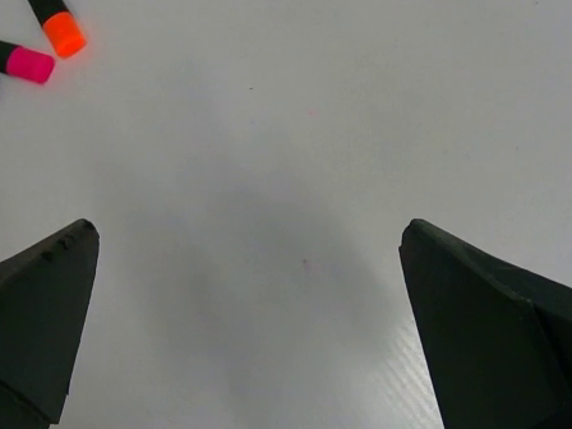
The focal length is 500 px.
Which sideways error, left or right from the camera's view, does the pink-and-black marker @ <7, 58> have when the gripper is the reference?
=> left
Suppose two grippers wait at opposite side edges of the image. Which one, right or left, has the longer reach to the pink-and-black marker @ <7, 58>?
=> right
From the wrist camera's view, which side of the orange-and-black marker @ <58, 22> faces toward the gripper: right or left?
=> right
